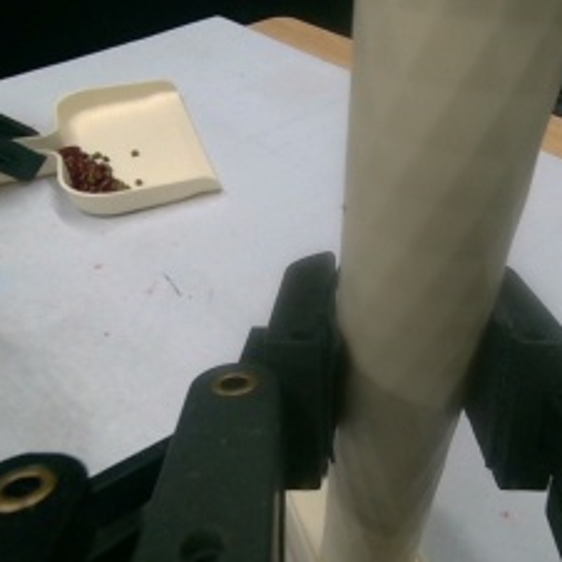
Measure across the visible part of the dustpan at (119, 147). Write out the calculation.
Physical span ≈ 11.8 cm
Endpoints: (41, 169), (193, 128)
Apparent span = √((193 - 41)² + (169 - 128)²) = 157 px
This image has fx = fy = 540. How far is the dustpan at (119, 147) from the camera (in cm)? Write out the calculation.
Depth = focal length × physical span / apparent span = 540 × 11.8 / 157 = 40.6 cm
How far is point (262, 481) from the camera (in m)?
0.055
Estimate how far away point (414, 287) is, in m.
0.072
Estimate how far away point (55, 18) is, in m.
1.067
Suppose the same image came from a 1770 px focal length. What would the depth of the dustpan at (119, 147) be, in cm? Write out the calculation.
Depth = focal length × physical span / apparent span = 1770 × 11.8 / 157 = 133.0 cm
